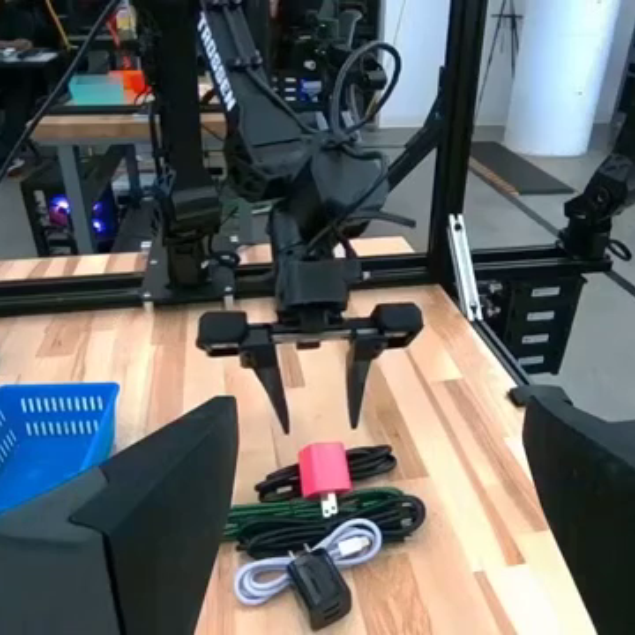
Tell me which way, left or right, the TCP should go for the small black plug-in charger block.
=> Left
wrist view, fingers at the small black plug-in charger block, up or down?
=> Down
Where along the depth axis is the small black plug-in charger block, counting from the camera, in mm? A rough figure will do.
=> 384 mm
